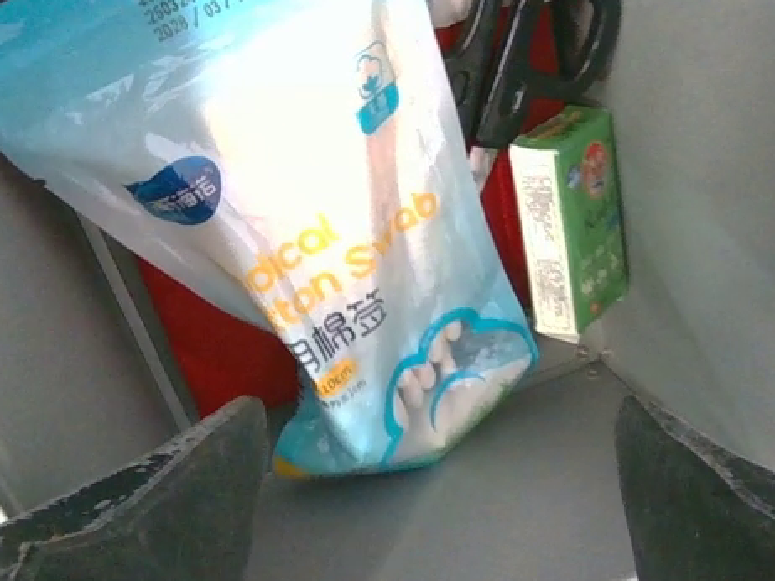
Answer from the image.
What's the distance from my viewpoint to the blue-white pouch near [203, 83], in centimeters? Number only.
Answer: 14.5
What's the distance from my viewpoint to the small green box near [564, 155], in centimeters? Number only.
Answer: 18.7
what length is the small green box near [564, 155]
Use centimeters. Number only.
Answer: 6.3
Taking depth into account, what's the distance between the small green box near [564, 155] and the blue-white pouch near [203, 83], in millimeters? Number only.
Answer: 90
